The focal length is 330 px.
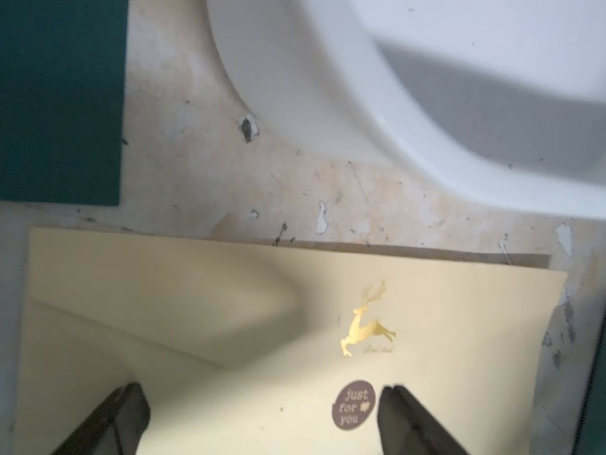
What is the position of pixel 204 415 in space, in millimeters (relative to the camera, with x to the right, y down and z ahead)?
(-31, 54, 101)

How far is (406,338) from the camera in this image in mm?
137

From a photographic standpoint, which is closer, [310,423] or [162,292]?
[162,292]

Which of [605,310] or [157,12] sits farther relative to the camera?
[605,310]

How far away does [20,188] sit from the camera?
0.07 m

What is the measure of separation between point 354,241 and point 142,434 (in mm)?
87

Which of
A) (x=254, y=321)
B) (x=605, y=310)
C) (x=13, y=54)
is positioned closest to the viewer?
(x=13, y=54)

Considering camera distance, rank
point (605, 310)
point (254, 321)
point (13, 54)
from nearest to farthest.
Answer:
point (13, 54)
point (254, 321)
point (605, 310)

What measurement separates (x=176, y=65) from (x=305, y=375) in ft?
0.33

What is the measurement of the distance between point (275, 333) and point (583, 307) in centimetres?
18.5

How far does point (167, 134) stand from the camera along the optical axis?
8.7cm

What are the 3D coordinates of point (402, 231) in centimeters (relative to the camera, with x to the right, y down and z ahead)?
(3.7, 0.1, 13.2)

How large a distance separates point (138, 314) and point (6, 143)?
5.1 centimetres

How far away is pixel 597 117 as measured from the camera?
178mm

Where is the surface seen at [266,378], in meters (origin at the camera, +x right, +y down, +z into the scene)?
(-0.013, 0.046, 0.109)

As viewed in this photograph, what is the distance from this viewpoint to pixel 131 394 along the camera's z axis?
0.291 ft

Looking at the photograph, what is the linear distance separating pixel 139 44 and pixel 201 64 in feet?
0.05

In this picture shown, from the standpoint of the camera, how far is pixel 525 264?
17.1 centimetres

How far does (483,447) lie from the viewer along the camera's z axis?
0.17 metres

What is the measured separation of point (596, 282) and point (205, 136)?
0.738ft

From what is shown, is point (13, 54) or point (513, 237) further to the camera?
point (513, 237)

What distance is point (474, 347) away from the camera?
0.522ft

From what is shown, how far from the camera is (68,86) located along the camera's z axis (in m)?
0.07
